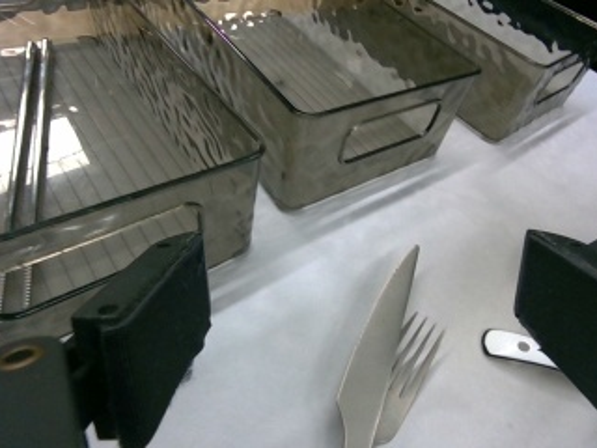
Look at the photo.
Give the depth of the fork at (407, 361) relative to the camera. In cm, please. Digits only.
20.8
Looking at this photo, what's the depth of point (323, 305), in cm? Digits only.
22.4
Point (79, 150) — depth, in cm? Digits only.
26.9
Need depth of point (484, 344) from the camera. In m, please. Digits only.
0.217
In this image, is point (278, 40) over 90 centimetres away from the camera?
no
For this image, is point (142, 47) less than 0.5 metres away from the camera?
yes
